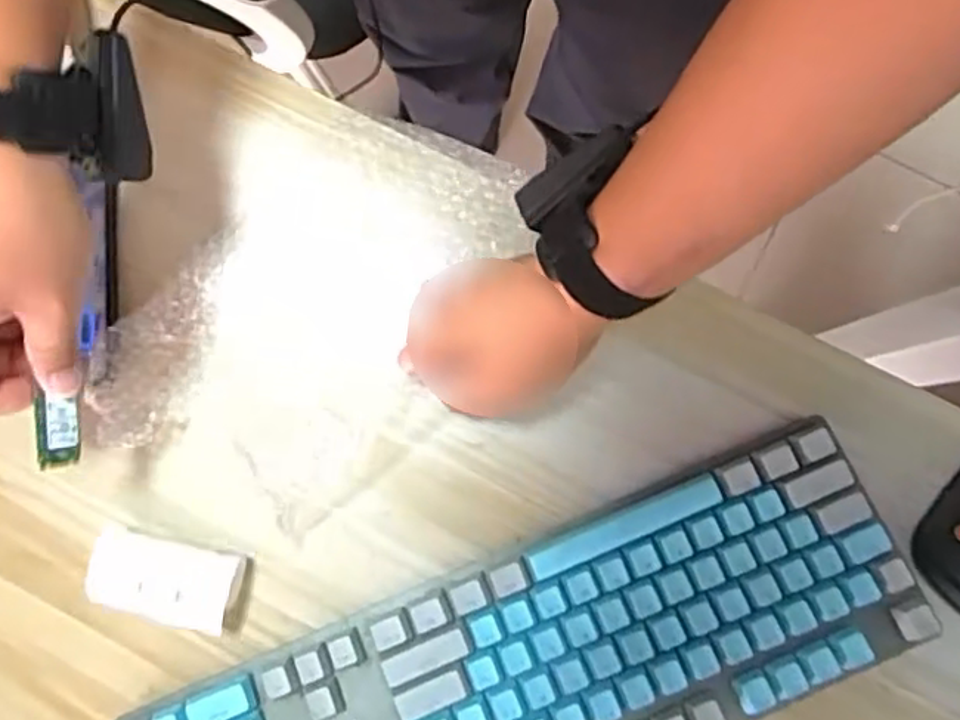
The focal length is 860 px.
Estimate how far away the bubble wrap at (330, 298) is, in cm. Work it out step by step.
Endpoints: (468, 151), (138, 505)
Physical span ≈ 29.5 cm
Span in pixels = √((468 − 138)² + (505 − 151)²) = 484 px
Distance from the camera = focal length × physical span / span in pixels = 860 × 29.5 / 484 = 52.4 cm
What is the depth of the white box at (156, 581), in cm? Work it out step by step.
Endpoints: (87, 564), (243, 600)
Physical span ≈ 9.0 cm
Span in pixels = √((243 − 87)² + (600 − 564)²) = 160 px
Distance from the camera = focal length × physical span / span in pixels = 860 × 9.0 / 160 = 48.4 cm
